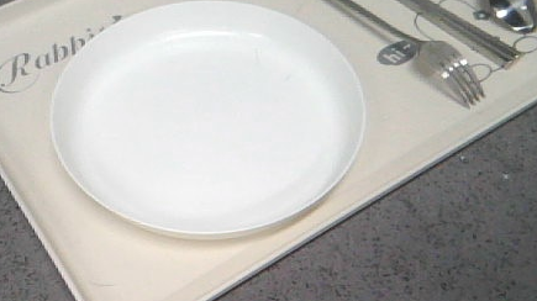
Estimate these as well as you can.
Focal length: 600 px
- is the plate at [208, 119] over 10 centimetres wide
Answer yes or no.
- yes
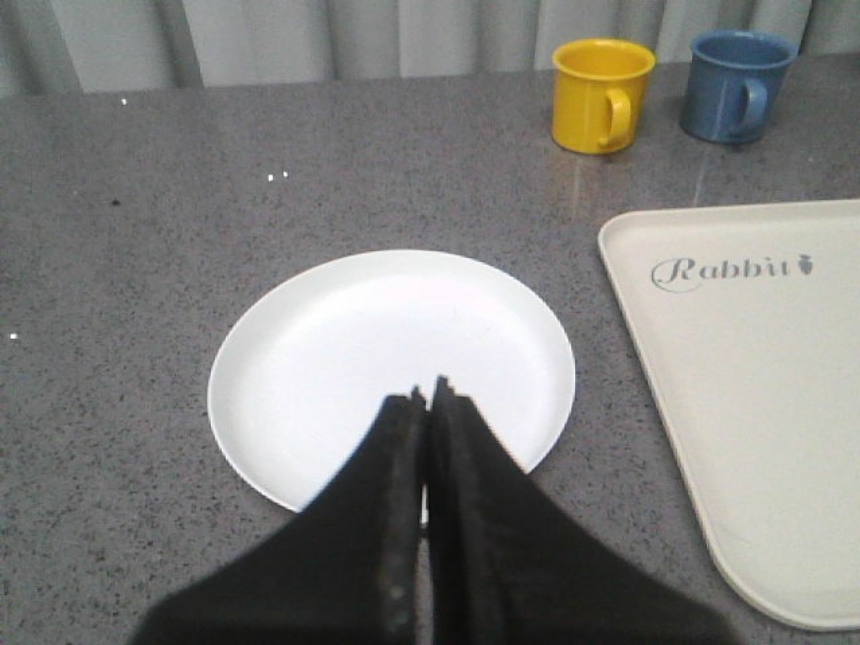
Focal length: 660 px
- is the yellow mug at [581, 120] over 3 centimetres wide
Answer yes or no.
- yes
